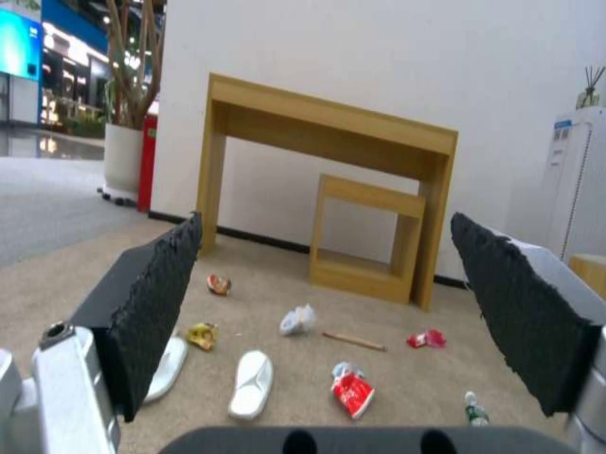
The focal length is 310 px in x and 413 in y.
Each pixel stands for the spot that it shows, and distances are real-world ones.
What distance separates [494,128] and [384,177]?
0.828 metres

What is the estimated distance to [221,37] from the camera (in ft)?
6.932

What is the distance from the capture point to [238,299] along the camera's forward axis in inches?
52.18

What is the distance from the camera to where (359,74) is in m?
2.148

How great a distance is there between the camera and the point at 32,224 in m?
1.607

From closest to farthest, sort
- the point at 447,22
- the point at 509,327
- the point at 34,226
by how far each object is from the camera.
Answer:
the point at 509,327 → the point at 34,226 → the point at 447,22

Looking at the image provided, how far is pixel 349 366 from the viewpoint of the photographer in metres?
0.896

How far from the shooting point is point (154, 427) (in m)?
0.658

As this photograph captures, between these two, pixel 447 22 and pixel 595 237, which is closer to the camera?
pixel 595 237

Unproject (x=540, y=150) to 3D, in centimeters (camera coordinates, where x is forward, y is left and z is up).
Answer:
(219.8, -172.9, 42.0)

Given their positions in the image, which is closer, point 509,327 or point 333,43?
point 509,327

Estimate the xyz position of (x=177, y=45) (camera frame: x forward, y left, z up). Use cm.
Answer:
(211.6, 87.7, 95.2)

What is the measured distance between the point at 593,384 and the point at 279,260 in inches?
75.40

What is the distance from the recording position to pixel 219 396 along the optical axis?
78.2cm

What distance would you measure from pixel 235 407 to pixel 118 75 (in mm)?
2358

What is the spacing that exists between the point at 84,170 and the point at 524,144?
14.393 feet

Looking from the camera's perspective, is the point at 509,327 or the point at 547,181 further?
the point at 547,181

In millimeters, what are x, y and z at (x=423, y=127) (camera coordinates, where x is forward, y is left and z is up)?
(1602, -638, 396)

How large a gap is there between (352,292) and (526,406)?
2.747 ft

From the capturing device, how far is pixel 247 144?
86.61 inches

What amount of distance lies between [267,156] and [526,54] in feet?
6.301

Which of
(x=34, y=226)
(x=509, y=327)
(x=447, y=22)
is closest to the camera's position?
(x=509, y=327)

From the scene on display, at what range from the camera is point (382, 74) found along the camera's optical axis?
2.149 meters
